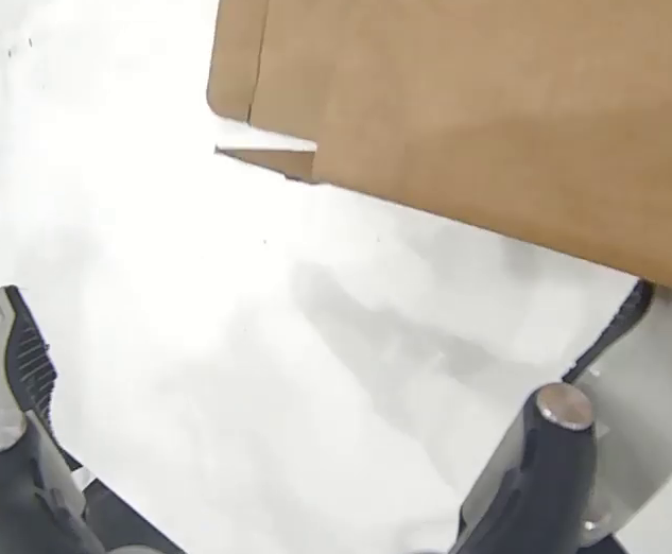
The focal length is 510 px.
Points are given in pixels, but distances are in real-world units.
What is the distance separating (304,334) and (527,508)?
0.159 meters

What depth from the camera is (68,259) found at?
0.949 feet

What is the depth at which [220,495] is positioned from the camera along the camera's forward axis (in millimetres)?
270

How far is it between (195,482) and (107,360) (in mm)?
87

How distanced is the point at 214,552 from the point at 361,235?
20.6 centimetres

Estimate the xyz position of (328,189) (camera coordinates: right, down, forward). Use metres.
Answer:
(-0.005, -0.036, 0.203)

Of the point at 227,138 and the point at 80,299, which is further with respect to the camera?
the point at 80,299

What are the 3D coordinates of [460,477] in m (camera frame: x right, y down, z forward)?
(0.047, 0.078, 0.203)

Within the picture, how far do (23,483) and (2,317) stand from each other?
45 mm

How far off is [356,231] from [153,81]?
0.126 meters

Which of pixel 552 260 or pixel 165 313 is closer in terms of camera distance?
pixel 552 260

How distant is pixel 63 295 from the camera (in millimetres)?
298

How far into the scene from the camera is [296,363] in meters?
0.228

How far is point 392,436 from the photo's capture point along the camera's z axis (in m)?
0.213

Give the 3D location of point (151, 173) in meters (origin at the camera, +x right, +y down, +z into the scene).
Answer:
(-0.095, -0.052, 0.245)

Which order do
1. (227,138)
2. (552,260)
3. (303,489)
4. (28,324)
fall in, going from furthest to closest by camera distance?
1. (303,489)
2. (227,138)
3. (552,260)
4. (28,324)

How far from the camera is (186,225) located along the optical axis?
241 mm

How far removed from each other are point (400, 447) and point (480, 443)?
0.034m

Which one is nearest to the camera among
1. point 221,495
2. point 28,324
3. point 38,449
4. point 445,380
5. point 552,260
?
point 38,449

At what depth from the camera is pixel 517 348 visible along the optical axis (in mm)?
181

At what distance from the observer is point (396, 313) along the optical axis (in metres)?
0.201

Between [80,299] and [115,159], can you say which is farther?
[80,299]

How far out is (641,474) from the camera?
0.080 m
